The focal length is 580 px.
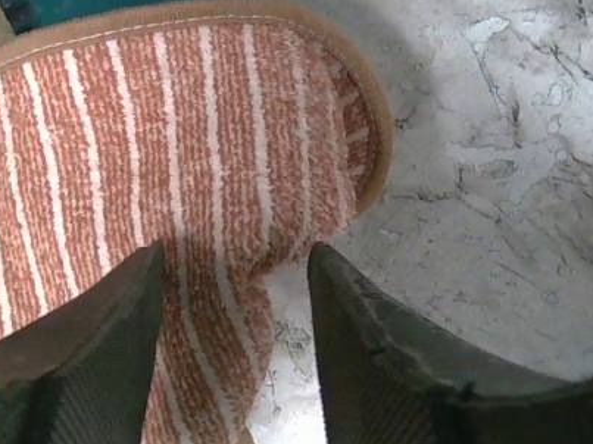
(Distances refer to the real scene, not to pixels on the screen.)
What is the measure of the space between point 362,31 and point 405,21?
0.018 metres

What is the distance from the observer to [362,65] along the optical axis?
183mm

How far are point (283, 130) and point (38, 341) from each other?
0.305ft

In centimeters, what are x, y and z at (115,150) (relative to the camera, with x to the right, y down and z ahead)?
(-5.1, -2.0, 15.8)

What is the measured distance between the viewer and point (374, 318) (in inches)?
3.82

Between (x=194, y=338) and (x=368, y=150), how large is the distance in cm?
8.2

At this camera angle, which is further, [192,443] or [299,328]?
[299,328]

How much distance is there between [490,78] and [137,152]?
15.5 centimetres

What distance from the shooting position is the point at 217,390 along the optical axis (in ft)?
0.500

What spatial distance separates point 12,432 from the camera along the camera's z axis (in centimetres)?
5.3

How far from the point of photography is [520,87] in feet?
0.795

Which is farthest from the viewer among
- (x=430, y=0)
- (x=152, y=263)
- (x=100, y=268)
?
(x=430, y=0)

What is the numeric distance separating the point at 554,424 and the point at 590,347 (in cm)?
22.9

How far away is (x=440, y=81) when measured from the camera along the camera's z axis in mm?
241

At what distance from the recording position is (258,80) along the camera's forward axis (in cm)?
16.0

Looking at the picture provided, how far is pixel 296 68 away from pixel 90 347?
0.108 m

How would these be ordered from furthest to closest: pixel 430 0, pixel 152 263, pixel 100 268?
pixel 430 0 → pixel 100 268 → pixel 152 263

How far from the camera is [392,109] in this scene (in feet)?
0.788

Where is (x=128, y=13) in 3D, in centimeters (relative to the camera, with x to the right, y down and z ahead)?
(-4.7, -5.9, 15.7)

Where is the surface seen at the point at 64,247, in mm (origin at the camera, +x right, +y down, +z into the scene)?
(-66, 7, 158)

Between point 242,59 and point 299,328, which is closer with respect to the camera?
point 242,59

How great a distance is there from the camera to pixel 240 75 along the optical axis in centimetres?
15.9

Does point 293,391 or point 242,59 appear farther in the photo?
point 293,391
